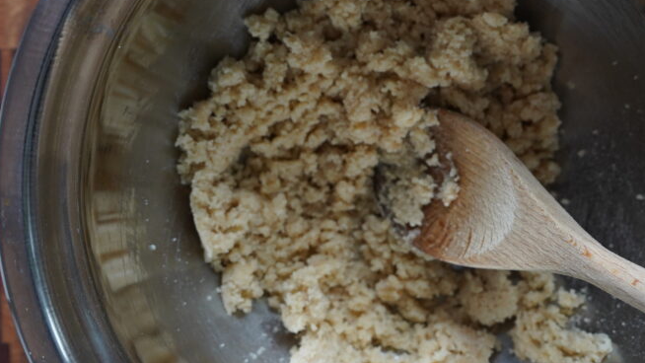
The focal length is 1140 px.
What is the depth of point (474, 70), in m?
0.46
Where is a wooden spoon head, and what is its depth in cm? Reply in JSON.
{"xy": [472, 198], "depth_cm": 45.4}
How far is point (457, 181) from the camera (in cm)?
45.9
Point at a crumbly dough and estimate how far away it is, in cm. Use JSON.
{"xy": [326, 201], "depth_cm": 47.9}
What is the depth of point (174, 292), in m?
0.45
